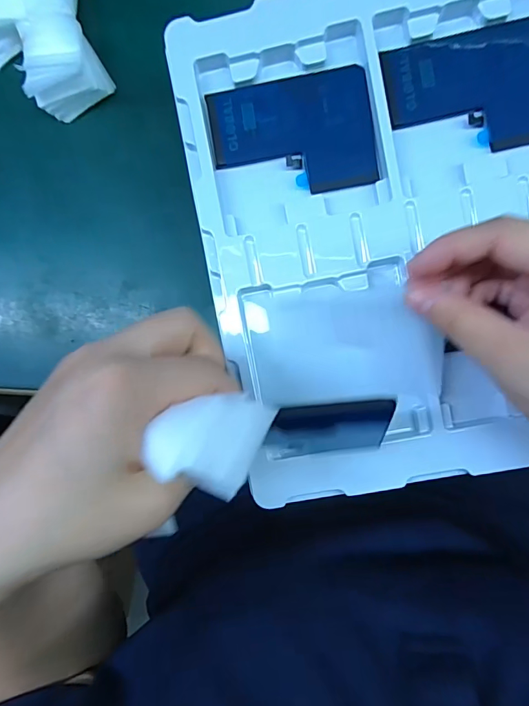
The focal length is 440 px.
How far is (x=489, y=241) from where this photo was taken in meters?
0.196

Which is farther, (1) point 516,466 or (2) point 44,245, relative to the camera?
(2) point 44,245

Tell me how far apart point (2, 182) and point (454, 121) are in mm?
300

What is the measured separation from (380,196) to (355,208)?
16 mm

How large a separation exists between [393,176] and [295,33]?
0.313 ft

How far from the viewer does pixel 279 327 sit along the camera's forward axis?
0.258m

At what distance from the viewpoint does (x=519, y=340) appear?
0.634ft

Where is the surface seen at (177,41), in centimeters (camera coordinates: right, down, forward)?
(-4.9, -17.4, 25.8)

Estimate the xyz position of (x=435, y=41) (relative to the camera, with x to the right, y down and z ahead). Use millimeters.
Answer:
(94, -173, 261)

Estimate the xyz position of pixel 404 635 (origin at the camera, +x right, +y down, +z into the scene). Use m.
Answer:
(0.065, 0.131, 0.198)

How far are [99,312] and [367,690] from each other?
0.270 metres

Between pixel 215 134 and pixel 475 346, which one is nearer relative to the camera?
pixel 475 346

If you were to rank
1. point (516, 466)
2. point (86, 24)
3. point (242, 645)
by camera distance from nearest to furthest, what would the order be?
point (242, 645) → point (516, 466) → point (86, 24)

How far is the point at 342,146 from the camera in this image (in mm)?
261

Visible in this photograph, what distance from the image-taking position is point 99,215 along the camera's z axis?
1.027ft

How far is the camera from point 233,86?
0.870ft

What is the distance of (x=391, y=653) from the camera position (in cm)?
19.0

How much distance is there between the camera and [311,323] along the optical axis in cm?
26.0

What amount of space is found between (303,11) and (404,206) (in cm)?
12.1

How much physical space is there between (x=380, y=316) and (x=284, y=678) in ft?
0.613

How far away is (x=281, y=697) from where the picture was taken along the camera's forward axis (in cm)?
17.2

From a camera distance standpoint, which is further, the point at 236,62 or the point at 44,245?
the point at 44,245

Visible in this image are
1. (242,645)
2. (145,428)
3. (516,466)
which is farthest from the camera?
(516,466)
